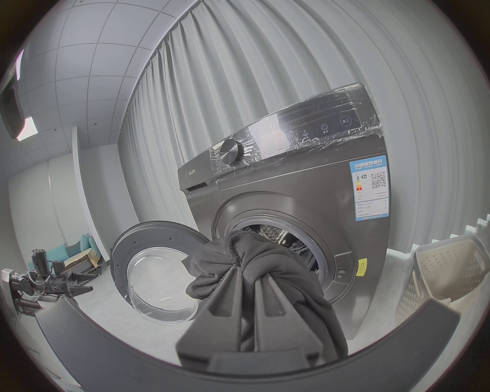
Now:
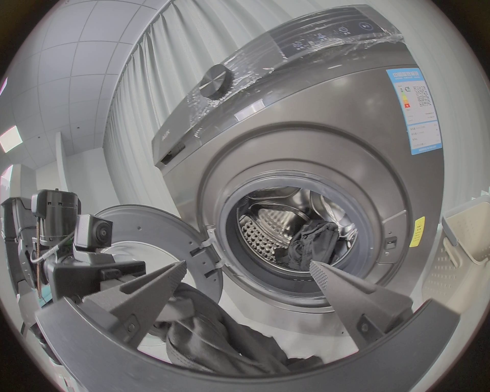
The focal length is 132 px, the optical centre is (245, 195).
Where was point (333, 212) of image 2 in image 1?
hidden
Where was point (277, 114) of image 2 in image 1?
[269, 185]
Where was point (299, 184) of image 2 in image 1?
[280, 226]
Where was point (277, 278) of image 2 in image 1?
hidden
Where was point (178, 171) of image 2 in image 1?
[200, 200]
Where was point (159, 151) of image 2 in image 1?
[185, 182]
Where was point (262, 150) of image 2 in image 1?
[259, 202]
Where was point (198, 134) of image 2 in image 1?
[217, 182]
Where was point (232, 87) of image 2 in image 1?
[241, 160]
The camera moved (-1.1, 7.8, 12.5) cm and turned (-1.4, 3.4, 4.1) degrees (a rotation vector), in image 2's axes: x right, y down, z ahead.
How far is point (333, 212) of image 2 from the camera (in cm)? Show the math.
Match in image 1: hidden, so can't triangulate
Depth by eye ≈ 42.1 cm
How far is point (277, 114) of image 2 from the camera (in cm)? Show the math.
Match in image 1: (269, 185)
Lens distortion: too large to triangulate
Depth by eye ≈ 16.0 cm
